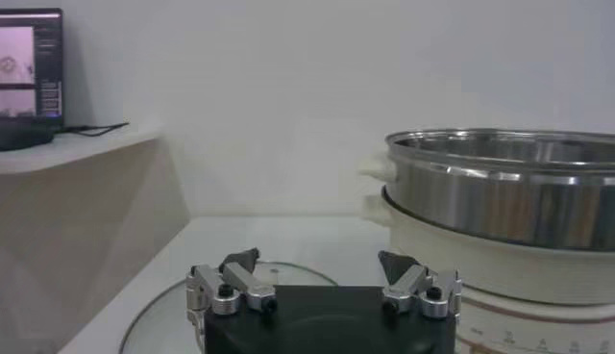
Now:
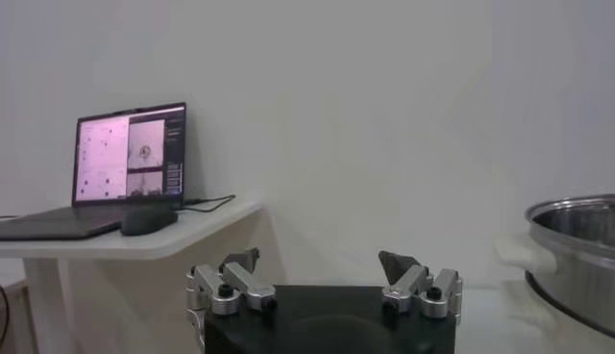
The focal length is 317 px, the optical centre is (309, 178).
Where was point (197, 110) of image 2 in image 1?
[75, 18]
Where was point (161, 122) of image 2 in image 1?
[29, 30]
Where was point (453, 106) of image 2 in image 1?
[350, 46]
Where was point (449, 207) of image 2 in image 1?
[341, 143]
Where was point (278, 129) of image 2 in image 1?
[176, 53]
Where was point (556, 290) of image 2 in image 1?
[395, 194]
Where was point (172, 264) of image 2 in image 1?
[55, 196]
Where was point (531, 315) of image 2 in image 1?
[378, 216]
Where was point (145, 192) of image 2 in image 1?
[13, 113]
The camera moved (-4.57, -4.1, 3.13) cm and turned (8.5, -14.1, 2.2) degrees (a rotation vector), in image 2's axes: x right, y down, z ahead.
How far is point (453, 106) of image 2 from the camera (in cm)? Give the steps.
Match in image 1: (350, 46)
Lens distortion: small
With the camera's turn undone = (350, 46) rotated by (-8.5, 14.1, -2.2) degrees = (425, 89)
Parallax in x = 425 - 453 = -28 px
Pixels from centre = 425 - 309 = 116 px
Depth = (focal length * move right - pixels from centre * move ahead) / parallax = (317 * (-4.57) - 116 * 3.13) / (-28) = (-1448.69 - 363.08) / (-28) = -1811.77 / (-28) = 64.7 cm
